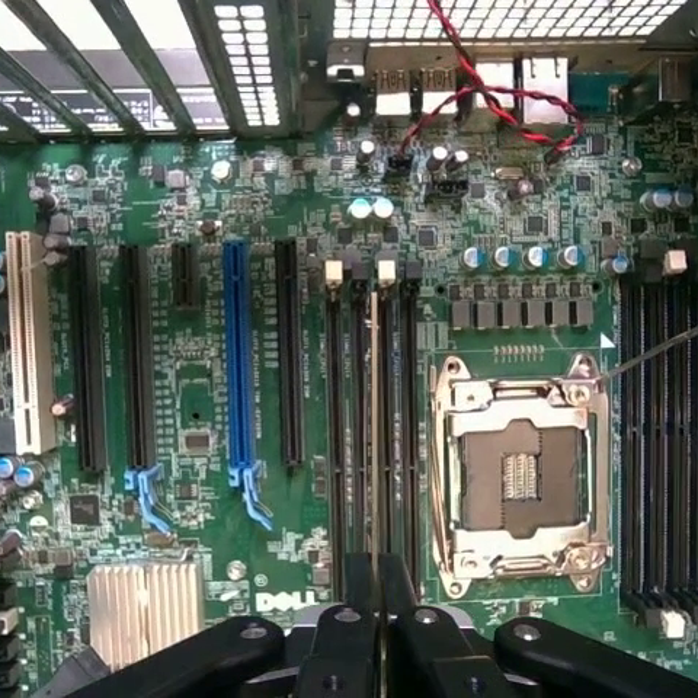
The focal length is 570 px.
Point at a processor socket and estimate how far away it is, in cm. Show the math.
Pixel: (522, 447)
Edges: (519, 382), (521, 577)
Apparent size = √((521 − 519)² + (577 − 382)²) = 195 px
Real size ≈ 8.3 cm
Depth = focal length × real size / apparent size = 570 × 8.3 / 195 = 24.3 cm
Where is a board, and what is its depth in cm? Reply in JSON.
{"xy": [290, 188], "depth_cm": 23.5}
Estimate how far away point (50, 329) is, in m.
0.230
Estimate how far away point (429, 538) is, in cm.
24.2
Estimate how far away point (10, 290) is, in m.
0.218
